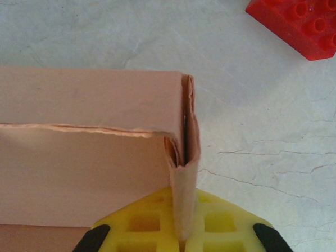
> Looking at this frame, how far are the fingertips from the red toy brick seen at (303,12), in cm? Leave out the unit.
13.2
